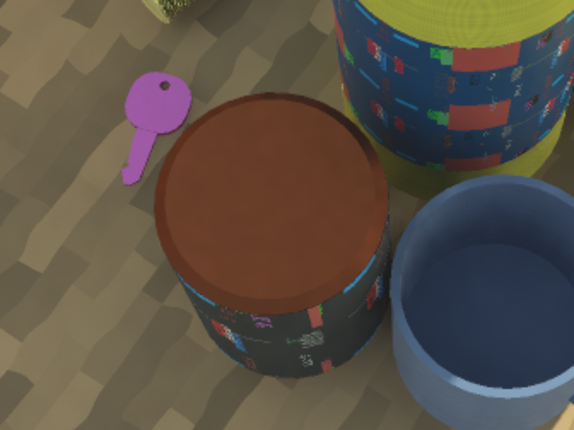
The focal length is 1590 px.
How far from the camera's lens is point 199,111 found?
63.2 cm

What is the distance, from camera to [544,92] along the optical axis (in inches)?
20.56

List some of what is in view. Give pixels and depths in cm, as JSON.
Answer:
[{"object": "can", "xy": [279, 232], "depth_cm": 50.0}, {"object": "key", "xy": [152, 116], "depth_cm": 62.9}]

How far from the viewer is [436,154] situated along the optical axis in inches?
22.03

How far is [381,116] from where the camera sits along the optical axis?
551 mm

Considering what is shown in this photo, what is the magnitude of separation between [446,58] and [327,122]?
52 mm

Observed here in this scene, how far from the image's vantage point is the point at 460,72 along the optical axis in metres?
0.48

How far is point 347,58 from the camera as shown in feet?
1.76

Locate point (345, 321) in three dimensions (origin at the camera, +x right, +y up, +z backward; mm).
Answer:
(20, -36, -537)

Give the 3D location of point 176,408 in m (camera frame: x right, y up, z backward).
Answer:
(-0.040, -0.072, -0.598)

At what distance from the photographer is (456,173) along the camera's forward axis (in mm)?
577

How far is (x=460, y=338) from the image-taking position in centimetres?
59.4
